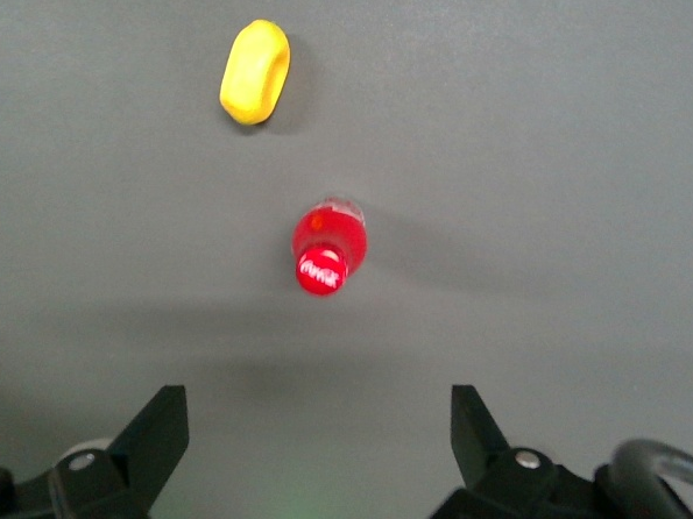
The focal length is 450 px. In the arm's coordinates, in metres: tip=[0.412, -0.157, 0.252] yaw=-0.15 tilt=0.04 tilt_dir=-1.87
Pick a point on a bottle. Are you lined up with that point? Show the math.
Bottle: pixel (330, 236)
Going straight down, the gripper lands at: (334, 250)
Gap right in the image ≈ 0.003 m
Gap up in the image ≈ 0.038 m
Image right, in the arm's axes = (cos(yaw), sin(yaw)) = (cos(-0.15), sin(-0.15)) = (0.989, -0.149)
Image up, in the arm's axes = (-sin(yaw), cos(yaw)) = (0.149, 0.989)
Move = gap right × image right + gap up × image up = 0.003 × (0.989, -0.149) + 0.038 × (0.149, 0.989) = (0.009, 0.037) m
Goal = tip + move = (0.412, -0.157) + (0.009, 0.037) = (0.421, -0.120) m
Distance to move = √(0.009² + 0.037²) = 0.038 m
Lined up (within 0.02 m)? 0.038 ≥ 0.02, so no
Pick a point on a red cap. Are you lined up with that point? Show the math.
Red cap: pixel (322, 265)
Going straight down, the gripper lands at: (334, 250)
Gap right in the image ≈ -0.001 m
Gap up in the image ≈ 0.027 m (as if seen from straight overhead; perspective puts the point's pixel below the landing spot)
Image right, in the arm's axes = (cos(yaw), sin(yaw)) = (cos(-0.15), sin(-0.15)) = (0.989, -0.149)
Image up, in the arm's axes = (-sin(yaw), cos(yaw)) = (0.149, 0.989)
Move = gap right × image right + gap up × image up = -0.001 × (0.989, -0.149) + 0.027 × (0.149, 0.989) = (0.003, 0.027) m
Goal = tip + move = (0.412, -0.157) + (0.003, 0.027) = (0.415, -0.130) m
Distance to move = √(0.003² + 0.027²) = 0.027 m
Lined up (within 0.02 m)? 0.027 ≥ 0.02, so no
